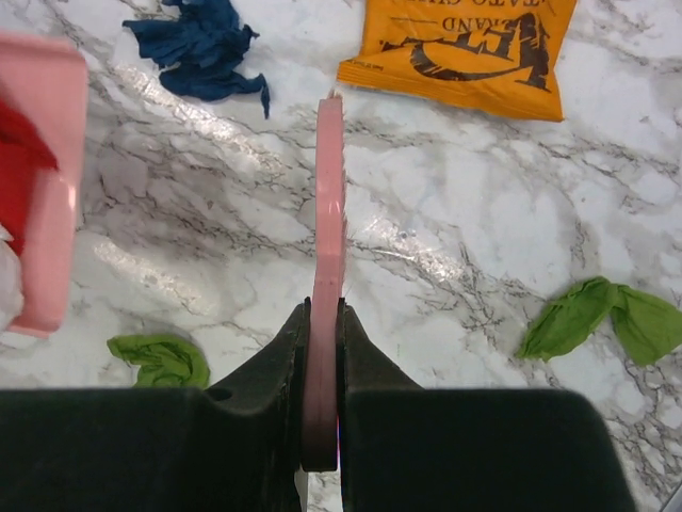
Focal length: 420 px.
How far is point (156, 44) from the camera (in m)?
0.311
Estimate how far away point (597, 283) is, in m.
0.352
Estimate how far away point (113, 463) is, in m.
0.038
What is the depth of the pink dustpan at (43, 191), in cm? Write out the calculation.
Real size ≈ 14.9 cm
Edge pixels: (43, 38), (43, 336)
Apparent size = 336 - 38 = 298 px
Distance from the camera = focal length · real size / apparent size = 420 · 14.9 / 298 = 21.0 cm
